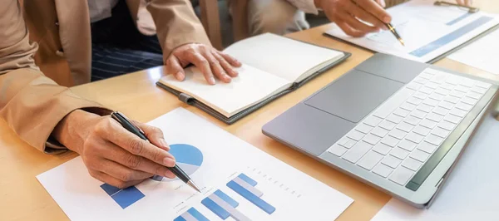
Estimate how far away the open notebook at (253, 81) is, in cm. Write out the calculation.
Edges: (157, 85), (349, 54)
Real size ≈ 39.6 cm
Apparent size = √((349 − 157)² + (85 − 54)²) = 194 px
Focal length ≈ 380 px
Distance from the camera = focal length × real size ÷ apparent size = 380 × 39.6 ÷ 194 = 77.6 cm
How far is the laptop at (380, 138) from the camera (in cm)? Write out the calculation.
Edges: (272, 119), (435, 196)
Real size ≈ 28.0 cm
Apparent size = √((435 − 272)² + (196 − 119)²) = 180 px
Distance from the camera = focal length × real size ÷ apparent size = 380 × 28.0 ÷ 180 = 59.1 cm
